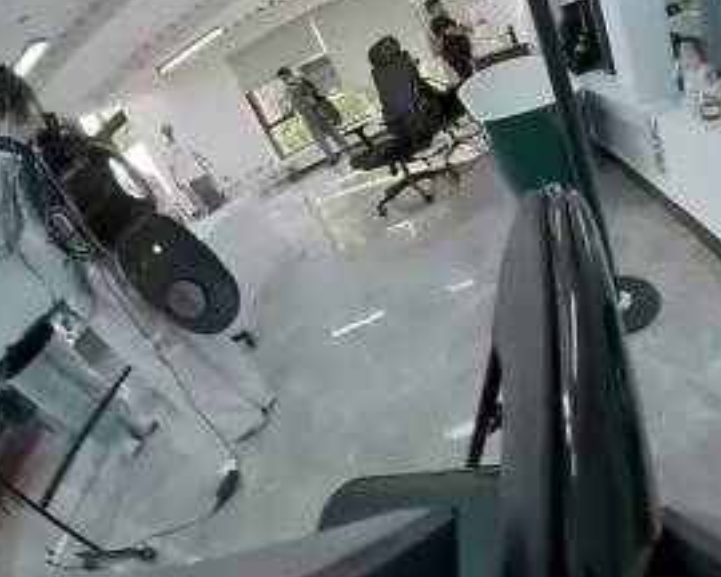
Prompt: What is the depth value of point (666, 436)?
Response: Approx. 69 cm

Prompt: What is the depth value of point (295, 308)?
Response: Approx. 257 cm

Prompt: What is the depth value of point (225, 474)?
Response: Approx. 159 cm

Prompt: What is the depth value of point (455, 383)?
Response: Approx. 127 cm

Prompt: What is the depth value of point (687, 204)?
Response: Approx. 112 cm

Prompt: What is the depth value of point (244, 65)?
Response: Approx. 496 cm

